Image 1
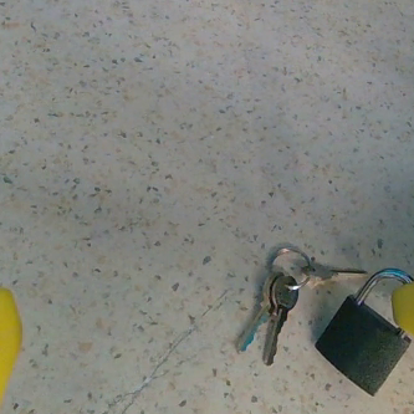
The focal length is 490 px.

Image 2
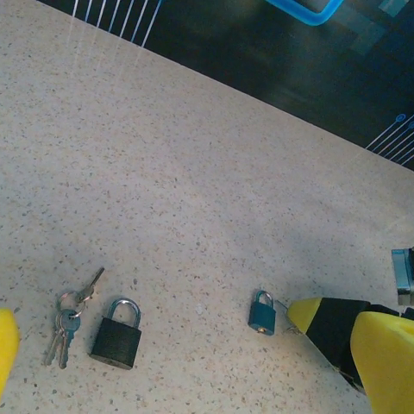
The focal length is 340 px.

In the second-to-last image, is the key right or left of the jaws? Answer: right
